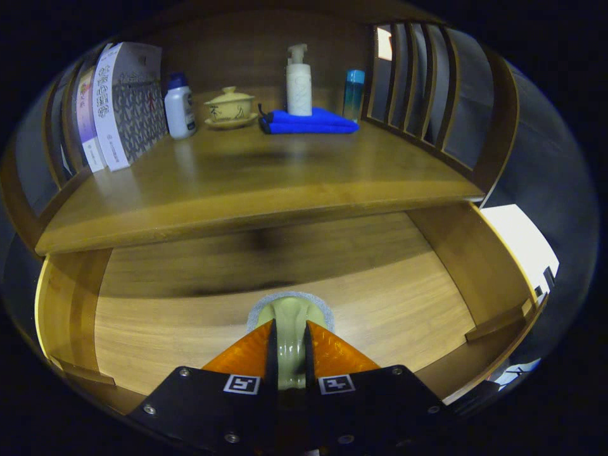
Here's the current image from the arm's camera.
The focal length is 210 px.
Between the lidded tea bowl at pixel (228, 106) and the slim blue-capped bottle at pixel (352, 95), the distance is 8.5 inches.
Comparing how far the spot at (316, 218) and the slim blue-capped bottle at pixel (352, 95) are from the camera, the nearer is the spot at (316, 218).
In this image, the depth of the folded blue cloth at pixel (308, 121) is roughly 10.2 inches.
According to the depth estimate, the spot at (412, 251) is 10.3 inches from the camera.
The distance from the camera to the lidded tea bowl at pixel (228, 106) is 9.4 inches.
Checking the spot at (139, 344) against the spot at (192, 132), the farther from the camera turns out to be the spot at (192, 132).
